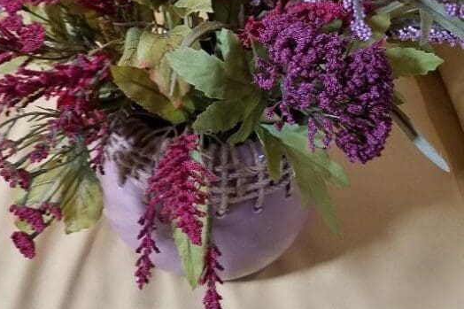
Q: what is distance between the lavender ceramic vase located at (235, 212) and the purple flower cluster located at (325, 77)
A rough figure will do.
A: 11 inches
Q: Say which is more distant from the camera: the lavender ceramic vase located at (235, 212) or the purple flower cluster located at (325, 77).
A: the lavender ceramic vase
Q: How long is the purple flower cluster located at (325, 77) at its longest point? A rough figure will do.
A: 5 inches
